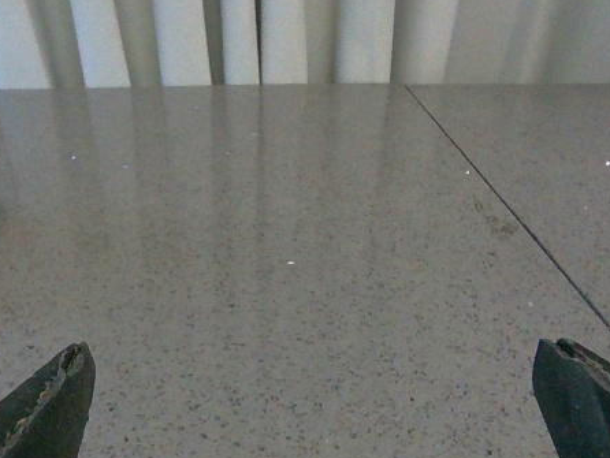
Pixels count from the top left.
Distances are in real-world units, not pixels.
point [506, 261]–point [504, 2] distance: 488 millimetres
distance camera to point [60, 429]: 82 millimetres
point [504, 2] or point [506, 261] farther away: point [504, 2]
depth at point [78, 316]: 295 millimetres
less depth (point [330, 259] vs point [602, 69]): point [330, 259]
measured depth of point [54, 270]: 332 millimetres
est. distance point [78, 316] to point [54, 270]: 54 millimetres
